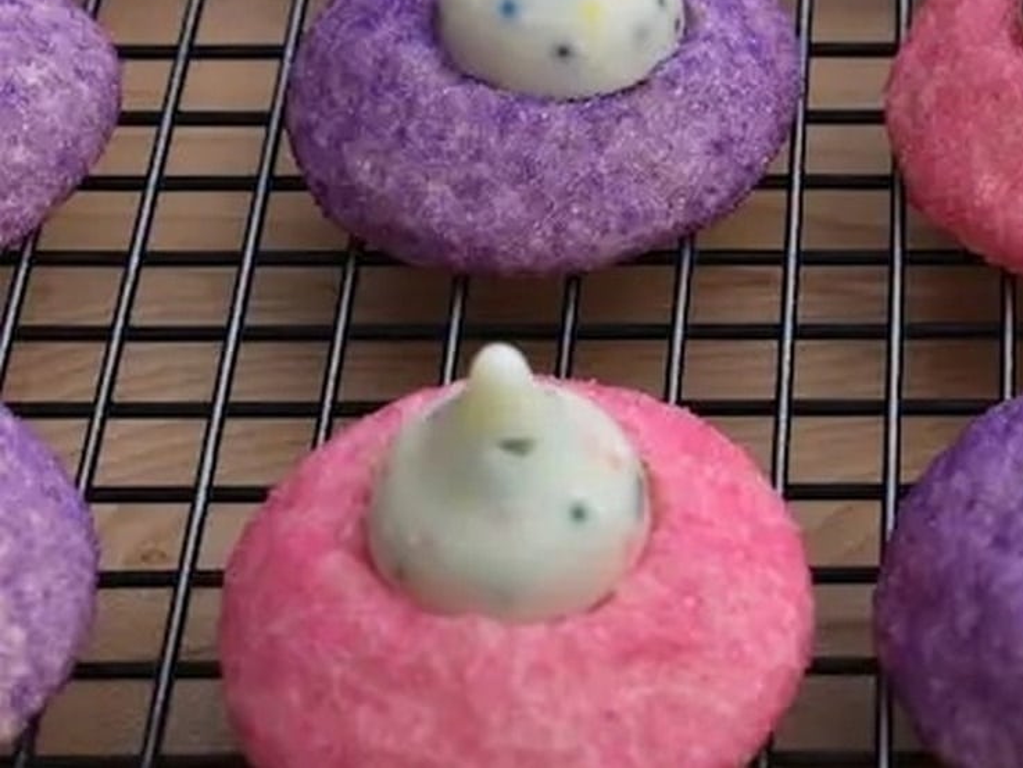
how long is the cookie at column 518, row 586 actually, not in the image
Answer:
47 millimeters
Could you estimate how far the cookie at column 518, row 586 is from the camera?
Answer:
349 millimeters
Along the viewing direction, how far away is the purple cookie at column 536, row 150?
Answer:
390 millimeters
